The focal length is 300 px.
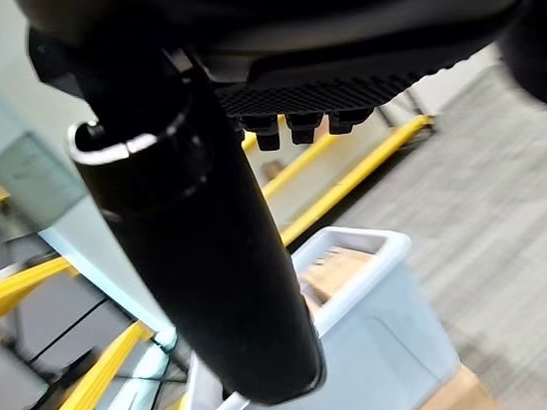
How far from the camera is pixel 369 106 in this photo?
0.074m

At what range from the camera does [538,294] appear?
0.762 meters

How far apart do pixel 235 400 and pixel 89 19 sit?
50.5 centimetres

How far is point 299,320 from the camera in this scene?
0.073 metres

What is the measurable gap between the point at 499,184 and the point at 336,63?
63.50 inches

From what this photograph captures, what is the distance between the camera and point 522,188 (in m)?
1.191

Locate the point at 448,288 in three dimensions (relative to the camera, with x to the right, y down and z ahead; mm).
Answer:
(592, 283, 1001)

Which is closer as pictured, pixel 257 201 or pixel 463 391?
pixel 257 201

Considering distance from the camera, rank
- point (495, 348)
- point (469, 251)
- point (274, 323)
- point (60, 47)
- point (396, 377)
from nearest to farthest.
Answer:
point (60, 47), point (274, 323), point (396, 377), point (495, 348), point (469, 251)

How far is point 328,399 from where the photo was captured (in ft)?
1.530

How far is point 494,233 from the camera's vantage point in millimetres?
1078

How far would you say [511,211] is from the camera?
1.120 metres

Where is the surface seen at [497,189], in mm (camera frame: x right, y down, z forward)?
(967, -68, 1306)

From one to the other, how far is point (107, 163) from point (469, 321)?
1.038 meters

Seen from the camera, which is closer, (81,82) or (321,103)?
(81,82)

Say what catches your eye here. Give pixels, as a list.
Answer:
- box [346,360]

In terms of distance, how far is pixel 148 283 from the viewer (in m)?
0.059

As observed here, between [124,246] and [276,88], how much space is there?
4.3 centimetres
